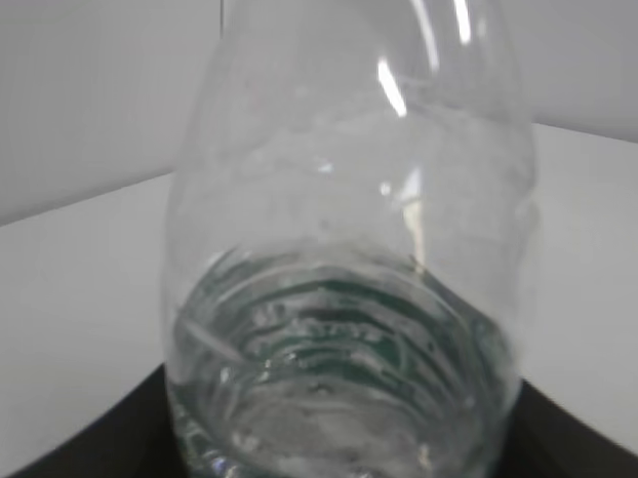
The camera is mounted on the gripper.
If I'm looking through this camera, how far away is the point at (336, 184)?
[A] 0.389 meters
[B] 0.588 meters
A
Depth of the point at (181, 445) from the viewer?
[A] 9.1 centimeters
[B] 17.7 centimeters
A
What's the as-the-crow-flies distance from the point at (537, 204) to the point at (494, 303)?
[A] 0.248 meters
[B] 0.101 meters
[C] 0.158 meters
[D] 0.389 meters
C
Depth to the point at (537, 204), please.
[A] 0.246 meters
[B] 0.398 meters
B
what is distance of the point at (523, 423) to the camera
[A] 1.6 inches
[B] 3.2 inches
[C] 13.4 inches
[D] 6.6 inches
B
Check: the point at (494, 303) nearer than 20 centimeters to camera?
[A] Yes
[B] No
B
